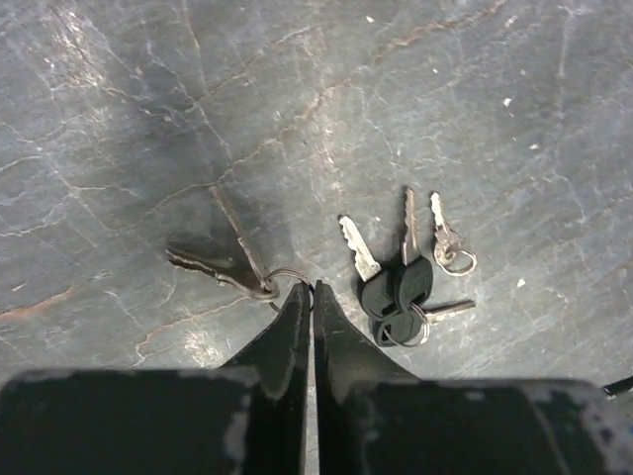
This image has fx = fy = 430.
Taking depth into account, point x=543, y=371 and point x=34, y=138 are 0.284 meters apart.
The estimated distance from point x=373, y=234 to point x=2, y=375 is 0.147 meters.
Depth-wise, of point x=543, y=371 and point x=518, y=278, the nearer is point x=518, y=278.
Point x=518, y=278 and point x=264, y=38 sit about 0.163 meters from each other.
